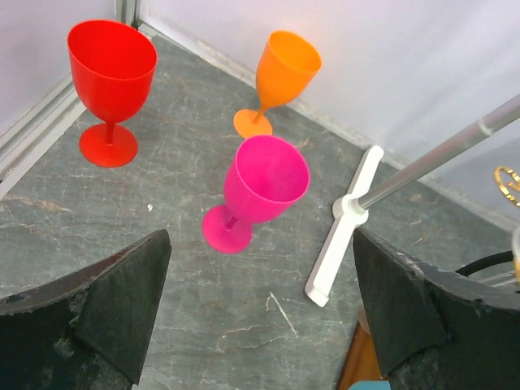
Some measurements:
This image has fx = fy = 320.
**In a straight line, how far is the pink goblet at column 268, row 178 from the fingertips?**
0.250 meters

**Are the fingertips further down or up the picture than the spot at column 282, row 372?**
up

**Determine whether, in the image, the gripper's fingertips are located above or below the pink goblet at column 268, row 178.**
below

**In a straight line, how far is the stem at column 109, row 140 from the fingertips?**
0.364 meters

